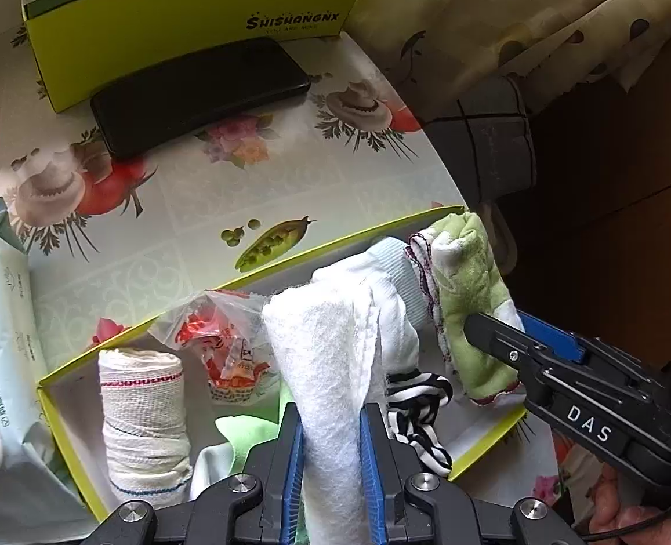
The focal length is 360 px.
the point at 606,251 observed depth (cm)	70
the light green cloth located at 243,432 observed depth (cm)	14
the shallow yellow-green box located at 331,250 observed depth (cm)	20
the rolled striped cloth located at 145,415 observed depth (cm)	13
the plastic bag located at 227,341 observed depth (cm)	16
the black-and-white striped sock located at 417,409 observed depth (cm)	18
